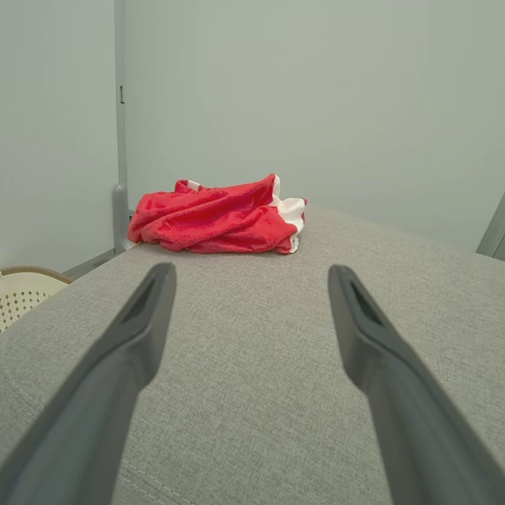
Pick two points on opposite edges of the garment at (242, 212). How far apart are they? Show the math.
Actual span ≈ 20.2 cm
Edge pixels: (136, 212), (304, 213)
Span in the image = √((304 - 136)² + (213 - 212)²) = 168 px
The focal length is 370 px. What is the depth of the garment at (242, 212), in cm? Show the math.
Depth = focal length × actual span / span in the image = 370 × 20.2 / 168 = 44.5 cm
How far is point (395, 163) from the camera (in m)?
0.817
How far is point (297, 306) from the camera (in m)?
0.348
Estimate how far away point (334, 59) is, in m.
0.787
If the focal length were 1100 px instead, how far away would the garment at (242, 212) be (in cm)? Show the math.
Depth = focal length × actual span / span in the image = 1100 × 20.2 / 168 = 132.3 cm
